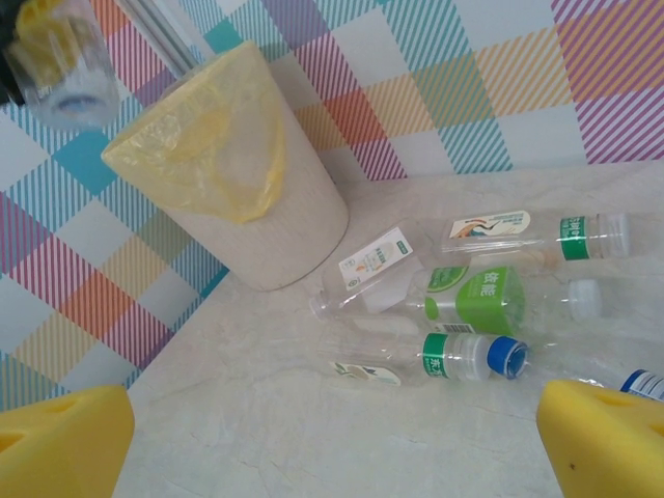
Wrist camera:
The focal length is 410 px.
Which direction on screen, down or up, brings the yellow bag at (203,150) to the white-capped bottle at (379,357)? down
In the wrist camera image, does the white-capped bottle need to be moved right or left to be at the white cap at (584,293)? right
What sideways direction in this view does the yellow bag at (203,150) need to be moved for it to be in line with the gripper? right
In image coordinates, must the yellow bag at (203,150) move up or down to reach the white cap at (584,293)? down
